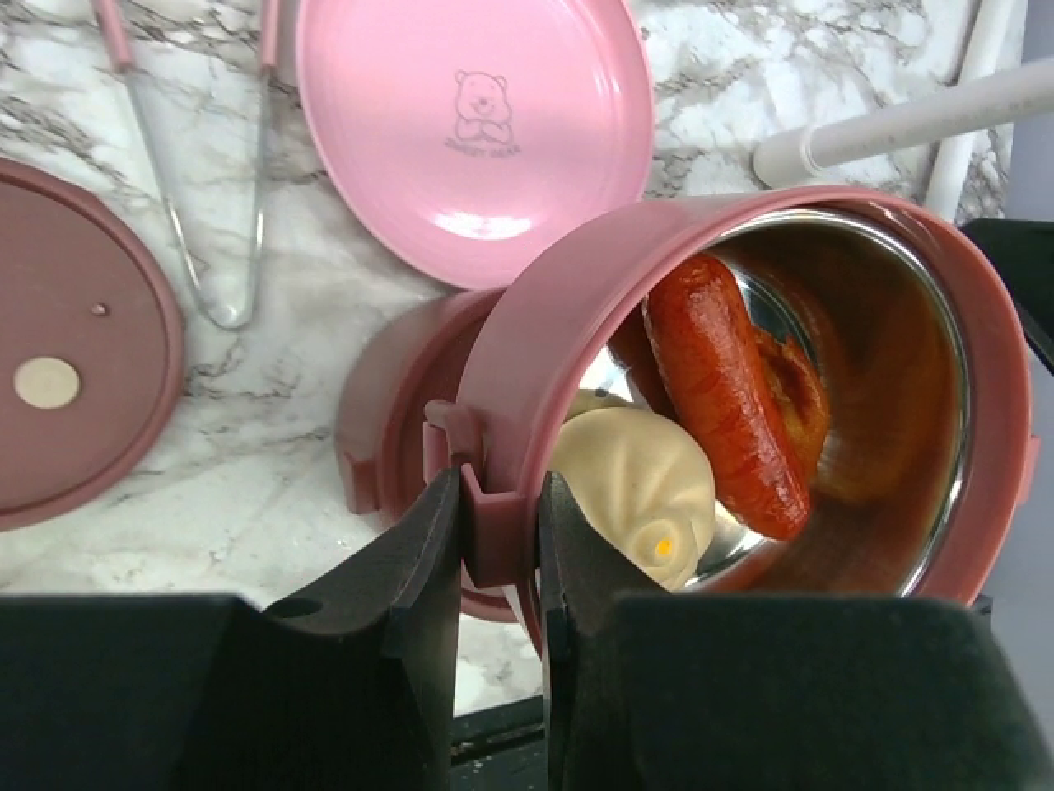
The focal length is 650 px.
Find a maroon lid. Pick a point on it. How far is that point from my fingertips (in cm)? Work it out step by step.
Where the fingertips would meet: pixel (503, 485), depth ≈ 14.9 cm
Maroon lid: pixel (89, 312), depth ≈ 26.5 cm
Ahead = object depth - fingertip depth = 26.5 - 14.9 = 11.6 cm
Right of the fingertips ≈ -17.7 cm
Down from the fingertips ≈ -5.7 cm
Total distance = √(ahead² + right² + down²) = √(11.6² + (-17.7)² + (-5.7)²) = 21.9 cm
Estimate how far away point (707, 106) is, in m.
0.43
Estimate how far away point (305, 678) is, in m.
0.05
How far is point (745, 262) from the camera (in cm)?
19.0
